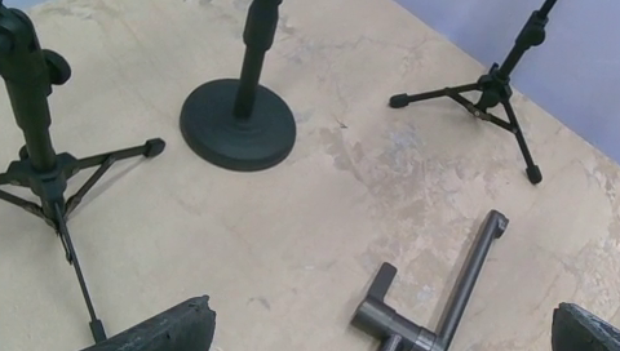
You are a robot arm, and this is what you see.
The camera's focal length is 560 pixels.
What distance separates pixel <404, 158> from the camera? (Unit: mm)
Approx. 606 mm.
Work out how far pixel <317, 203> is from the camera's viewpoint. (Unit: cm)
Approx. 54.2 cm.
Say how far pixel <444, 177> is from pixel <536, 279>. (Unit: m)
Approx. 0.149 m.
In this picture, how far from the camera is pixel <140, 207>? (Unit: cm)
Approx. 49.7 cm.
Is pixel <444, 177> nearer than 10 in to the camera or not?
No.
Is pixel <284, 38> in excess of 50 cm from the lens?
Yes.
